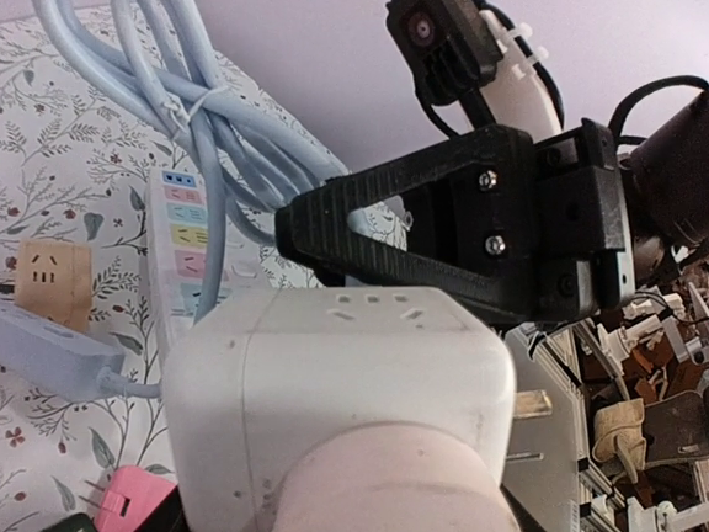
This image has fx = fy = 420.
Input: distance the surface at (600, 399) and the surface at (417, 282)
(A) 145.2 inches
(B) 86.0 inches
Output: (B) 86.0 inches
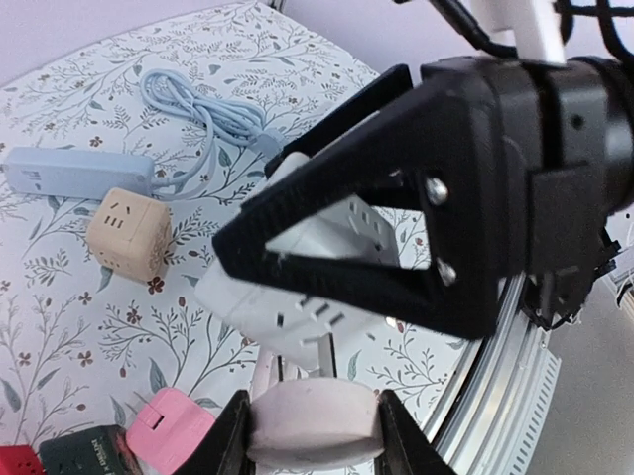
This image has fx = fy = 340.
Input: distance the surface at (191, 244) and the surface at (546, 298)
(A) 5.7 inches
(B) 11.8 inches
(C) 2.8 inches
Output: (B) 11.8 inches
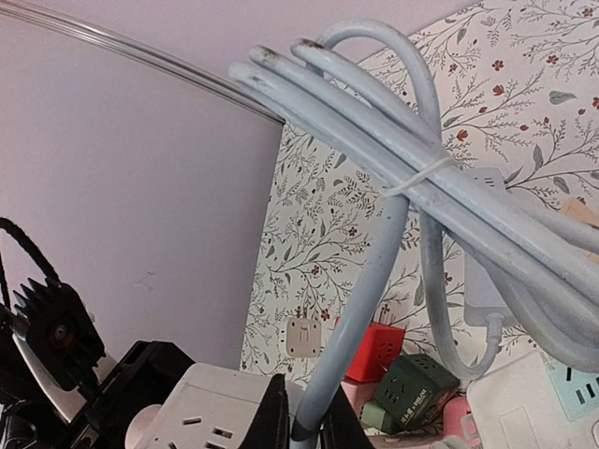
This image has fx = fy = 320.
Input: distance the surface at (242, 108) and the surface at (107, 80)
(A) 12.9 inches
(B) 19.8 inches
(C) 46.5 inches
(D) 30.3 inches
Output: (A) 12.9 inches
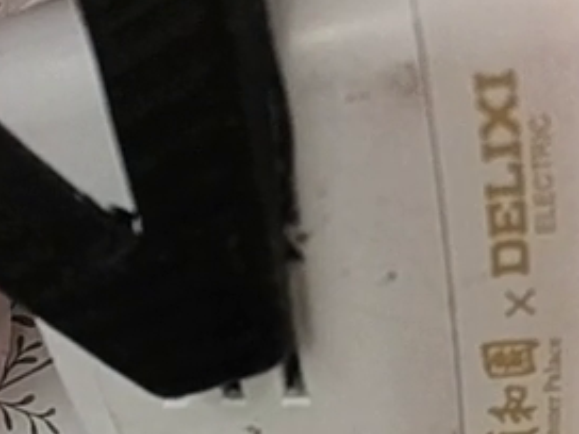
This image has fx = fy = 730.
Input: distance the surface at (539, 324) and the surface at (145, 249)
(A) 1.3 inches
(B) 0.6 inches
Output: (A) 1.3 inches
